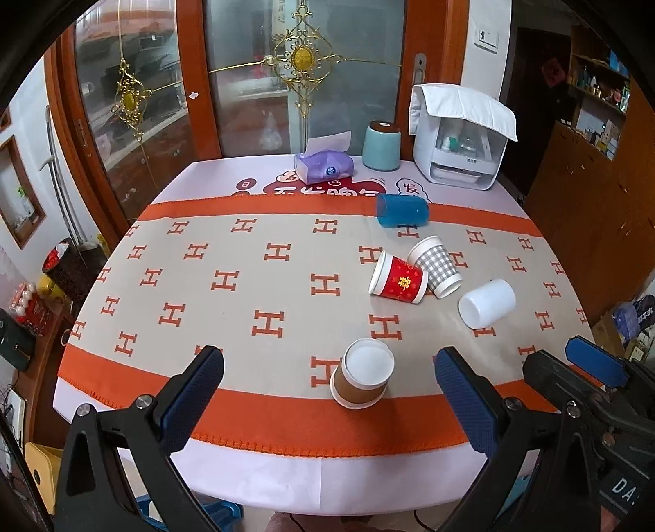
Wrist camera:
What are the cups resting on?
They are on a table covered with a beige cloth that has an orange border and an H pattern.
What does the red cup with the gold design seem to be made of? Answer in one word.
Paper
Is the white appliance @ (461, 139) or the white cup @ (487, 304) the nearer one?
white cup
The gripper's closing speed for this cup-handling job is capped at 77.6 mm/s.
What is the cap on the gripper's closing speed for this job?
The closing speed is capped at 77.6 mm/s.
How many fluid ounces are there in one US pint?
16 fluid ounces
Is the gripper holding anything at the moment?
No, the gripper's jaws are open and empty.
